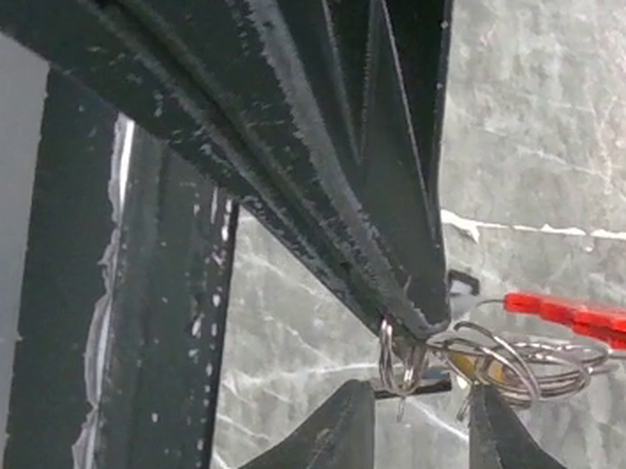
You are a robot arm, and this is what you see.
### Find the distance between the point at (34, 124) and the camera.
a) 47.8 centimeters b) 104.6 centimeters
a) 47.8 centimeters

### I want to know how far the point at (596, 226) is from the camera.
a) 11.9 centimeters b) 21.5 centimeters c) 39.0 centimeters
c) 39.0 centimeters

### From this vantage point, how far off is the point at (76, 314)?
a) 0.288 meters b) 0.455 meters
b) 0.455 meters

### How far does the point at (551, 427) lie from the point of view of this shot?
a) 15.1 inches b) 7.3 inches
a) 15.1 inches

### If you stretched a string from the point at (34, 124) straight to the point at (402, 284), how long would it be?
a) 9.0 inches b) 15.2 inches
b) 15.2 inches

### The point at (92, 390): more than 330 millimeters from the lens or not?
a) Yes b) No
a) Yes

